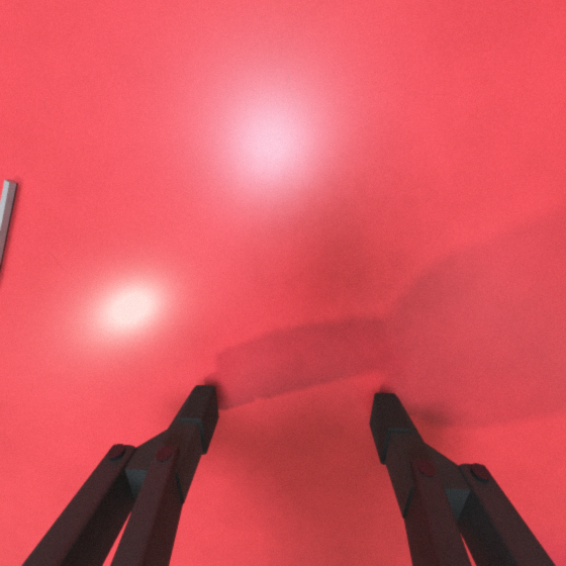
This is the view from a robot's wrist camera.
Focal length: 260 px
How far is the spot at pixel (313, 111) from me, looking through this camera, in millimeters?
79 millimeters
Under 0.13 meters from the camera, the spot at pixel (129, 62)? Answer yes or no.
Yes
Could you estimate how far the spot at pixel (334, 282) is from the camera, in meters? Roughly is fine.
0.09 meters
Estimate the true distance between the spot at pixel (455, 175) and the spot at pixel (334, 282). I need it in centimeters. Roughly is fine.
5 centimeters
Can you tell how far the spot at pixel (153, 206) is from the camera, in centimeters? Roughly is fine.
9 centimeters
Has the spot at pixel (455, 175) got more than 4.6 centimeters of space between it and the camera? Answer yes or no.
Yes
